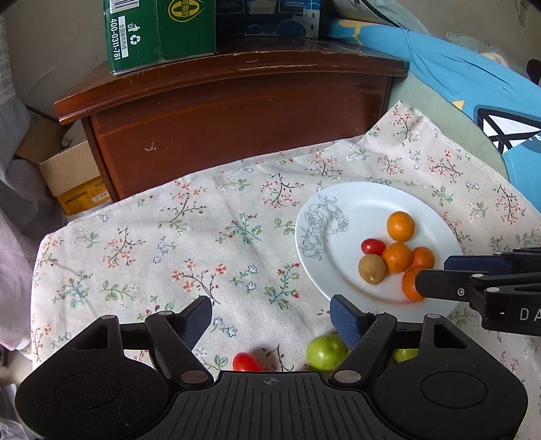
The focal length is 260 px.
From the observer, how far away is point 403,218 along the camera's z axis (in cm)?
26.2

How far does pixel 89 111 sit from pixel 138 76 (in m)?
0.064

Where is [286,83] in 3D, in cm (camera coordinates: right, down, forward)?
(2.0, -17.6, 30.3)

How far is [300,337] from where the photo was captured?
20.2 cm

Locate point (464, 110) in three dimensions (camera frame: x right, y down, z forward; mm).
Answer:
(271, -160, 271)

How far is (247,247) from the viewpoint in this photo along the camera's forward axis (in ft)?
0.881

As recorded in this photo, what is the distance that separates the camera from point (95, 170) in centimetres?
37.5

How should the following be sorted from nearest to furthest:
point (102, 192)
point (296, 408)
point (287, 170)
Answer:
point (296, 408) → point (287, 170) → point (102, 192)

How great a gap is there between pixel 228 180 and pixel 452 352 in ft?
1.019

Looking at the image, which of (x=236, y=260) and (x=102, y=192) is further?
(x=102, y=192)

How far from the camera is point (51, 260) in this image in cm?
23.7

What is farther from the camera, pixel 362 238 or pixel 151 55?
pixel 362 238

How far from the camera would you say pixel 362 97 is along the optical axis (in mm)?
366

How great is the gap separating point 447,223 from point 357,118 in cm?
21.9

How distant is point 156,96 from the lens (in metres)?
0.247

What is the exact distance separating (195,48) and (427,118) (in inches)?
13.62

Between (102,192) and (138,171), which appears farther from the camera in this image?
(102,192)

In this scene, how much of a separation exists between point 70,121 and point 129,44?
0.101 m

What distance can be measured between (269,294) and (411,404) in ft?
0.642

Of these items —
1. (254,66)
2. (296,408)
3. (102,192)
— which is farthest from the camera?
(102,192)

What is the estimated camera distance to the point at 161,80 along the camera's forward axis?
0.226 m

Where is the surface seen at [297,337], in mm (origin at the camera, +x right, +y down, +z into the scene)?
(23, 98, 202)

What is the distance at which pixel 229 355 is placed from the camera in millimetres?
192
